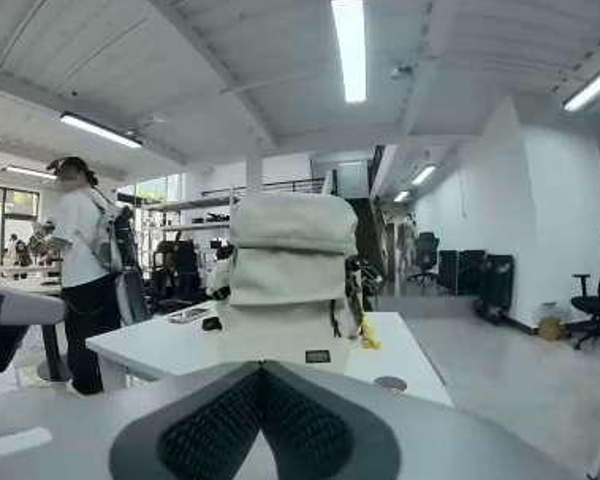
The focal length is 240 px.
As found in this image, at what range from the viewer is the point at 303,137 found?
12.115 feet

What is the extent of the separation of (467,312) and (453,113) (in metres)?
2.830

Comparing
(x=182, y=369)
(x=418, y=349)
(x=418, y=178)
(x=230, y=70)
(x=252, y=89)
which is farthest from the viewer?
(x=418, y=178)

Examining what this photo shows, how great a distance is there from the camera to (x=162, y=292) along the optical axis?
2813 mm

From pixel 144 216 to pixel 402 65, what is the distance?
4.274 metres

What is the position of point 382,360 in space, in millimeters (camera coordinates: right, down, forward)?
(178, 250, 463)

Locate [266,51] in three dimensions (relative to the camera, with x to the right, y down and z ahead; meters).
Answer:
(-0.266, -1.819, 1.937)

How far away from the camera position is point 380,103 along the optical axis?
2915 mm

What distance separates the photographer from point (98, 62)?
1.523m

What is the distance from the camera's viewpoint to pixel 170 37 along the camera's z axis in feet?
5.006

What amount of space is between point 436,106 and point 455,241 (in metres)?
2.348

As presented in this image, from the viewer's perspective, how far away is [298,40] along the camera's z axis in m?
1.836

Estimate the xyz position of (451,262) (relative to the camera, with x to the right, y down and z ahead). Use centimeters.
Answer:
(243.3, 33.9, 354.4)

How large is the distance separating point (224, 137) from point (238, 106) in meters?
1.091

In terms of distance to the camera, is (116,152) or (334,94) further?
(116,152)

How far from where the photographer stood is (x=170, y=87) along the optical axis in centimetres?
219.1

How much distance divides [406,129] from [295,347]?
145.31 inches

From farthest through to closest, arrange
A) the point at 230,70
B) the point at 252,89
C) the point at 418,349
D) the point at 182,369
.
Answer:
the point at 252,89, the point at 230,70, the point at 418,349, the point at 182,369

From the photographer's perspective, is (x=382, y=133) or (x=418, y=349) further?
(x=382, y=133)

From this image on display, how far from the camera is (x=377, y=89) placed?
8.564 ft

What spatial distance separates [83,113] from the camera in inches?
81.78

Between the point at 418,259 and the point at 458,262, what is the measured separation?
51.34 inches

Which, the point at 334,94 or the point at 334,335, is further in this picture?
the point at 334,94
